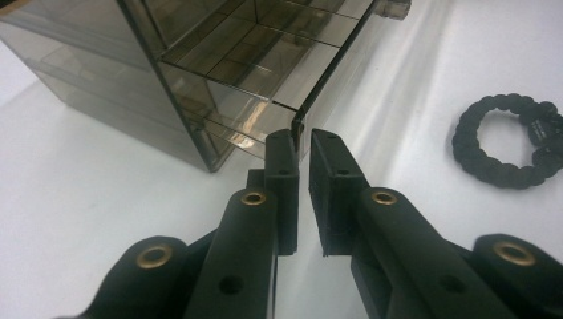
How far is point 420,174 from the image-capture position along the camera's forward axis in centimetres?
14.7

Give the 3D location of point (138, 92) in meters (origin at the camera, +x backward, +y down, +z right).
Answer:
(-0.121, -0.028, -0.060)

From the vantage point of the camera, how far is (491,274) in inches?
2.13

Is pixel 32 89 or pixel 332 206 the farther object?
pixel 32 89

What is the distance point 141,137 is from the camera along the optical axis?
16.8cm

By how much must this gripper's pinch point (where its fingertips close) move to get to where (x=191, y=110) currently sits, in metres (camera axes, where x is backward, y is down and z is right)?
(-0.016, -0.016, -0.043)

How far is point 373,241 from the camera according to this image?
2.57 inches

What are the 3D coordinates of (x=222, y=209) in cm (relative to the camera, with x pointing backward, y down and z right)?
(-14.6, 2.5, -3.0)

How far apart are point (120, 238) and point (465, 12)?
0.929 feet

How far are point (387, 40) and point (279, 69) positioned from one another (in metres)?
0.08

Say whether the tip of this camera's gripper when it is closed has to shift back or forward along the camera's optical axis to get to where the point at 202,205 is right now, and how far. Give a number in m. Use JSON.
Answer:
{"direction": "forward", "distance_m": 0.040}

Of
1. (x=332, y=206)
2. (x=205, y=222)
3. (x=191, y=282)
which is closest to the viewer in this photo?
(x=191, y=282)

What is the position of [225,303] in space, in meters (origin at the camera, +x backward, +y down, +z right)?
(-0.047, 0.023, -0.009)

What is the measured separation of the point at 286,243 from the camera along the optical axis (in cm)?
8.4

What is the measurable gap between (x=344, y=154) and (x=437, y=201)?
76 millimetres

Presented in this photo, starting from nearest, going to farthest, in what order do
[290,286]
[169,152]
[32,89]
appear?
1. [290,286]
2. [169,152]
3. [32,89]

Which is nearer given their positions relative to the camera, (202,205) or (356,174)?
(356,174)

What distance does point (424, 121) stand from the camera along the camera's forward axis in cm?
16.6

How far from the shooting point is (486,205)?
0.13m

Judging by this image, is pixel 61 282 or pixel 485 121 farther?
pixel 485 121

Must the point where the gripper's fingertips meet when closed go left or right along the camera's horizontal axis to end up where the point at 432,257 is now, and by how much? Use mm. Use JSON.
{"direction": "right", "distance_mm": 24}

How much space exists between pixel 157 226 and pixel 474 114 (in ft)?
0.57

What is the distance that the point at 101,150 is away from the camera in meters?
0.17

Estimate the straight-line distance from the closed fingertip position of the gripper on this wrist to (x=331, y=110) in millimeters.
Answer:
75

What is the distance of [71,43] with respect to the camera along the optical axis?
0.385 feet

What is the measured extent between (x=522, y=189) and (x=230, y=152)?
0.15 metres

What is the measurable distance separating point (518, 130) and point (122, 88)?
202mm
